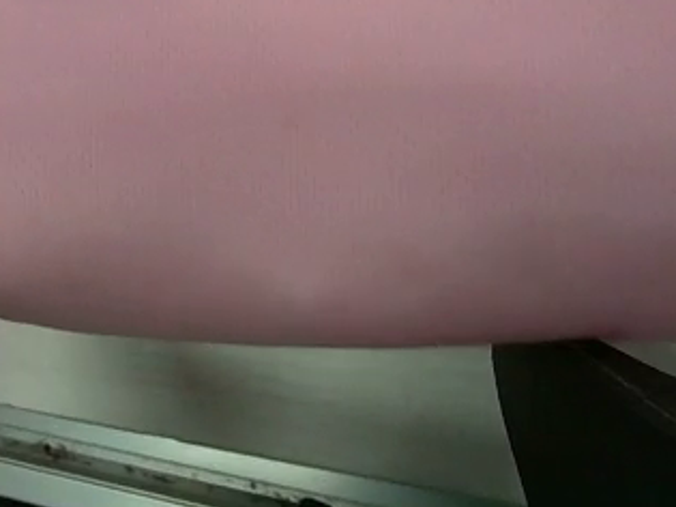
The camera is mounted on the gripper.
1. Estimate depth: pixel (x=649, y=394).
I'd estimate 4.0 in.
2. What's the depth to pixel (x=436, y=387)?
Approximately 6.6 in.
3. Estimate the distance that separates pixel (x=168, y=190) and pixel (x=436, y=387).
Just about 2.8 in.
